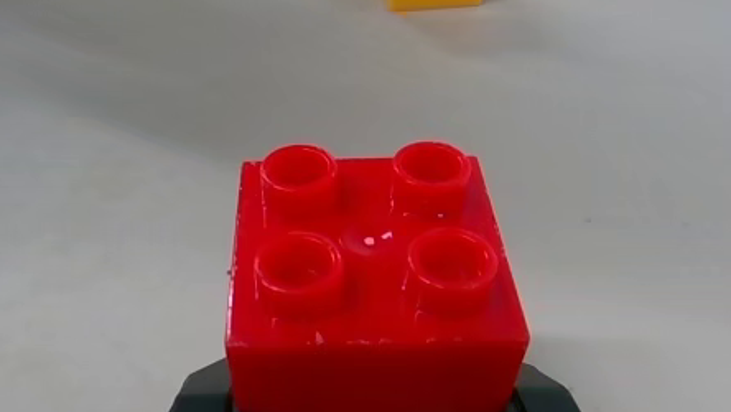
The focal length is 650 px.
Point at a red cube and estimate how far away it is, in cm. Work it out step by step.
Location: (376, 341)
Edge pixels: (227, 327), (523, 320)
Span in the image = √((523 - 227)² + (327 - 320)²) = 296 px
Actual span ≈ 3.1 cm
Distance from the camera = focal length × actual span / span in the image = 650 × 3.1 / 296 = 6.8 cm
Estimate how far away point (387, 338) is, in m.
0.068
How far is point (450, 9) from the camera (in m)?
0.211
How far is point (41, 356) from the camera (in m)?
0.124
